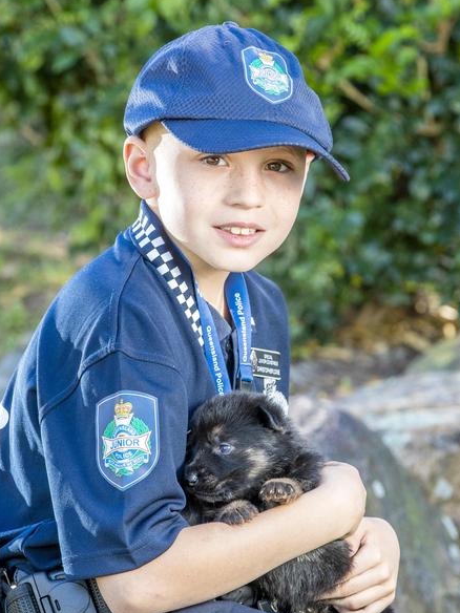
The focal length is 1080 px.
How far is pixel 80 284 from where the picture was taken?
2291 millimetres

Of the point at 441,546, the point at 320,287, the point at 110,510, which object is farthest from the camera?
the point at 320,287

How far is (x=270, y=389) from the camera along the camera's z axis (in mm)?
2771

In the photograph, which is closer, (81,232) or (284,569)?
(284,569)

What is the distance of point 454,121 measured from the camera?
6.02m

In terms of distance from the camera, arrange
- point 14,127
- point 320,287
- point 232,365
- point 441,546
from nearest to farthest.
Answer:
point 232,365, point 441,546, point 320,287, point 14,127

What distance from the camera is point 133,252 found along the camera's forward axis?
237 centimetres

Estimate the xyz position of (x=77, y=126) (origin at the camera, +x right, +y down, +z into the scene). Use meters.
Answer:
(-0.98, -1.15, 6.89)

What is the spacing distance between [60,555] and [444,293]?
4424 millimetres

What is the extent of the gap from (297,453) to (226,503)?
0.22m

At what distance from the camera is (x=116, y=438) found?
2096 millimetres

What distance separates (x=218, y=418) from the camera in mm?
2399

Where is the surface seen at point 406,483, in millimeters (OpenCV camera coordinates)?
(682, 682, 4176)

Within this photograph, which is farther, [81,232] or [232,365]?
[81,232]

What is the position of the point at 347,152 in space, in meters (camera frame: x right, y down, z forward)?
(0.64, -0.84, 5.87)

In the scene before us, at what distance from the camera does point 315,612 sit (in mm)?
2457

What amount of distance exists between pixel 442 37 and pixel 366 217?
1082mm

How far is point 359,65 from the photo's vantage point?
5.54 metres

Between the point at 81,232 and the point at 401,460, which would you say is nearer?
the point at 401,460

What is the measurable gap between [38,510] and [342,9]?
387cm

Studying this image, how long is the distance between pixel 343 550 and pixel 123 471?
0.63m

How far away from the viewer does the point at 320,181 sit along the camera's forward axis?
6014mm

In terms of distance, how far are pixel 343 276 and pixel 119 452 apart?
4.50m
